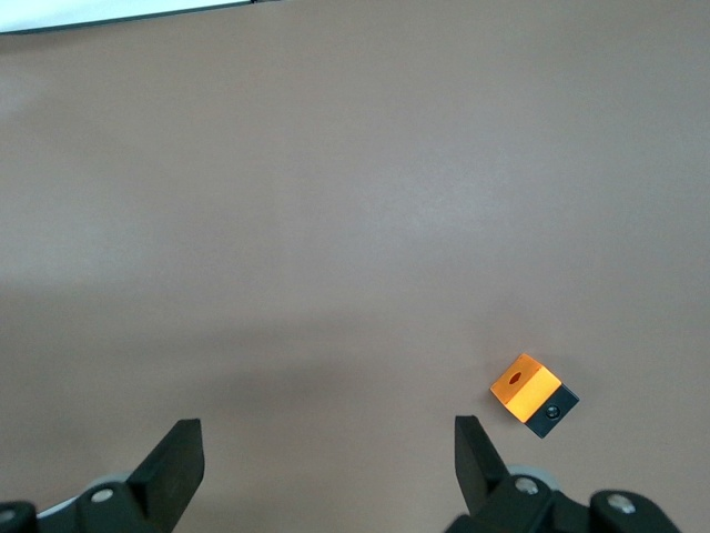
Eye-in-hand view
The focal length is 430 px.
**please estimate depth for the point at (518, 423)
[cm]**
61 cm

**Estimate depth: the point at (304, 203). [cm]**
61 cm

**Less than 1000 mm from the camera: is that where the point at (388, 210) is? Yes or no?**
Yes

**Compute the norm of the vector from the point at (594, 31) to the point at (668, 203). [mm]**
258 mm

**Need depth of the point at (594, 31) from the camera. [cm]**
58 cm

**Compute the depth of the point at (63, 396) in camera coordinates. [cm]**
64 cm

